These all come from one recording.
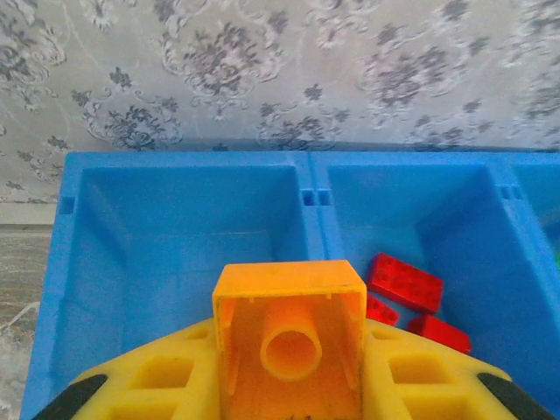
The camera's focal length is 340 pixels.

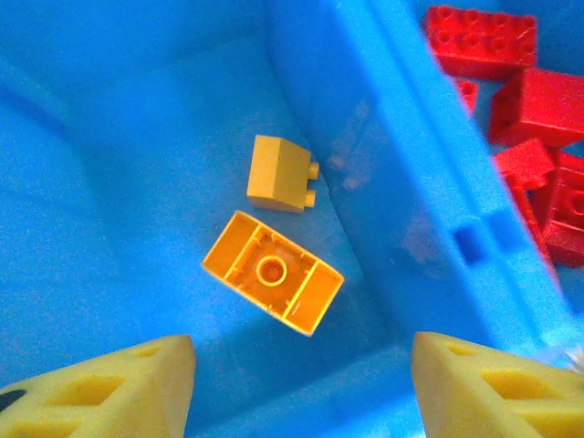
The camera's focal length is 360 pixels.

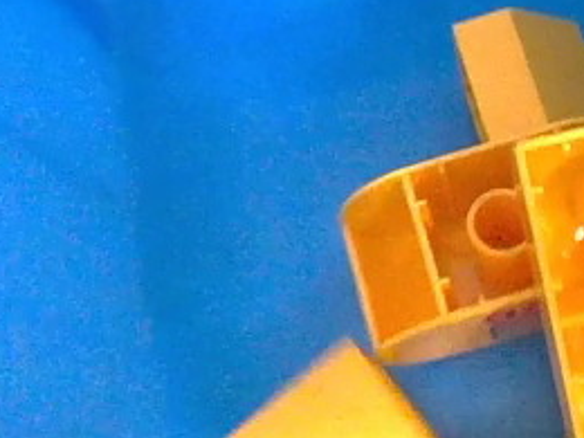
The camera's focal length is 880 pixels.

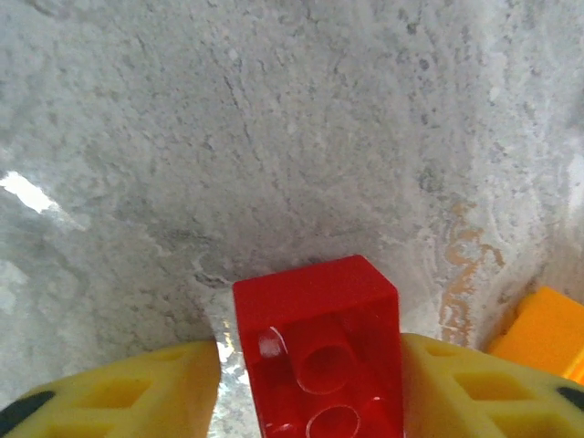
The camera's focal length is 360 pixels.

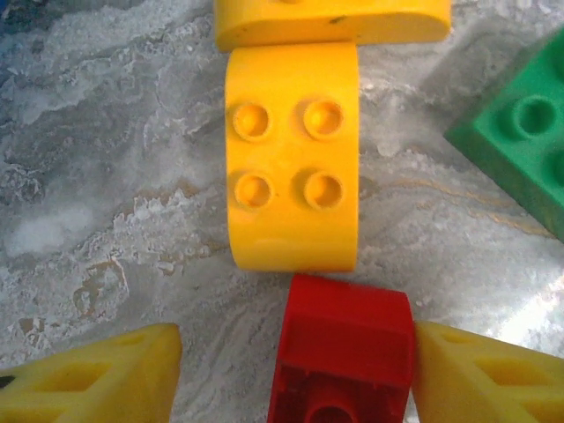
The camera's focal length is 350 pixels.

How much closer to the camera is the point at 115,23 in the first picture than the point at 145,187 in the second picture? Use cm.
3.7 centimetres
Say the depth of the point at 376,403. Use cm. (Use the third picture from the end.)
approximately 16.8 centimetres
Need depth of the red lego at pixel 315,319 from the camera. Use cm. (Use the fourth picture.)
approximately 7.3 centimetres
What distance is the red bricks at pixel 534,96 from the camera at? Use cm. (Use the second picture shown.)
approximately 18.6 centimetres
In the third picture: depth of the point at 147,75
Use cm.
approximately 24.1 centimetres
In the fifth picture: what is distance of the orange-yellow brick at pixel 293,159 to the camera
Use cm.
approximately 8.1 centimetres
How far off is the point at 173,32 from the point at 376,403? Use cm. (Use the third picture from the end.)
approximately 12.3 centimetres
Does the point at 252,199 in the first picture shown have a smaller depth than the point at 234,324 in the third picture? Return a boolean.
false
